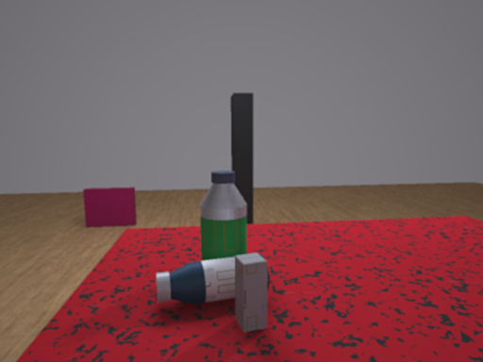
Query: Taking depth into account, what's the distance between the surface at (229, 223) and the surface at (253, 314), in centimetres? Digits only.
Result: 11.8
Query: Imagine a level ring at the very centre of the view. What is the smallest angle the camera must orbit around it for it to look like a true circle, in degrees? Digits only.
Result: 82
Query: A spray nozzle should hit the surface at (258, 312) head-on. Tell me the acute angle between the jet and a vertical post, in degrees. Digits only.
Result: 90
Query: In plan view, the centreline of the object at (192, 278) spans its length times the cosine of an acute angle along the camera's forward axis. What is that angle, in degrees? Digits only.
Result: 73
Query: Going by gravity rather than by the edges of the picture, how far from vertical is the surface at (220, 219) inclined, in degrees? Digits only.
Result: 0
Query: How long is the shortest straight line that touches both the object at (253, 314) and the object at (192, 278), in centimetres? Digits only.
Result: 2.5
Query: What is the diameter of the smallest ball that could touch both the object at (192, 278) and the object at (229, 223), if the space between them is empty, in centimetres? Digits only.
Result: 0.8
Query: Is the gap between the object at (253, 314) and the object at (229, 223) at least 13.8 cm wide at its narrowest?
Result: No
